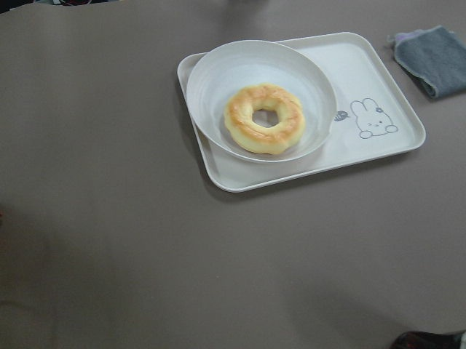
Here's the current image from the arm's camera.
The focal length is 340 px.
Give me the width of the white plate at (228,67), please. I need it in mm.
It measures about 198 millimeters.
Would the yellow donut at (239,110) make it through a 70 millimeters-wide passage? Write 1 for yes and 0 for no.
0
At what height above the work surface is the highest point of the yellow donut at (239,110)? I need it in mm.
It reaches 34 millimeters.
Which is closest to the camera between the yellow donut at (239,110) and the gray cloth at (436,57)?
Closer: the yellow donut
